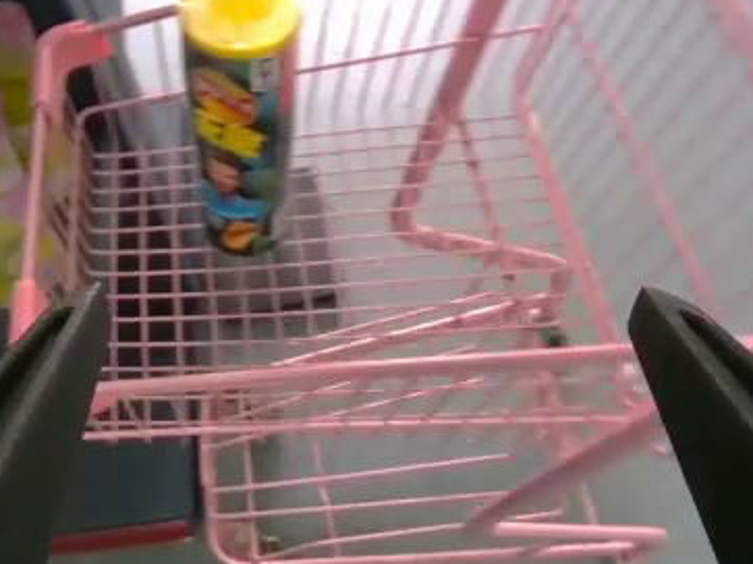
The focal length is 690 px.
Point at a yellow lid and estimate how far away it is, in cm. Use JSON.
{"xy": [237, 3], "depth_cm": 38.1}
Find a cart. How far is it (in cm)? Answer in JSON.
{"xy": [415, 459], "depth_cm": 103.9}
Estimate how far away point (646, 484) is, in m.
1.04
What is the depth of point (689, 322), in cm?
10.8
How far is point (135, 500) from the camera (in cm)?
94.2
